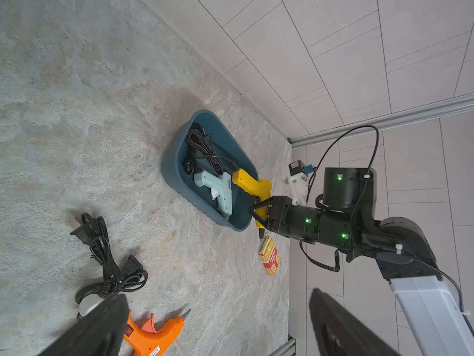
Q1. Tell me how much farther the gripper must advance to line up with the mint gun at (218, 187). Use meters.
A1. Estimated 0.337 m.

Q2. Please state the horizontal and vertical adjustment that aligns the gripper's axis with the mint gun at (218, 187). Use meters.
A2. The sideways and vertical offset from the gripper's axis to the mint gun at (218, 187) is 0.004 m left and 0.117 m down.

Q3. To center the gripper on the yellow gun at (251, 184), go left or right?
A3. Looks like right.

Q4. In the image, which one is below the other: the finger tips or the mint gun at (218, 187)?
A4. In the image, the finger tips are below the mint gun at (218, 187).

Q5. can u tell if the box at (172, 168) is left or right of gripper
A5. From what I can see, left.

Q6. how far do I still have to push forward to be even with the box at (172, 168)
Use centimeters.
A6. About 25.9 cm along the axis.

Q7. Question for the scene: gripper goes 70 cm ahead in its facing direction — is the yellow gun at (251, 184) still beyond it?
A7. No.

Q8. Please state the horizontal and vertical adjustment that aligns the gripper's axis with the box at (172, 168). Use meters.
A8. The sideways and vertical offset from the gripper's axis to the box at (172, 168) is 0.082 m left and 0.040 m down.

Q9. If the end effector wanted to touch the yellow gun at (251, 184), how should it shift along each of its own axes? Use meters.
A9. The gripper should go 0.072 m right, 0.113 m down and 0.345 m forward.

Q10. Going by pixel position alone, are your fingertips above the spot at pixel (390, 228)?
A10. No.

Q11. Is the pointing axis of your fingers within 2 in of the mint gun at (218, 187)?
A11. No.

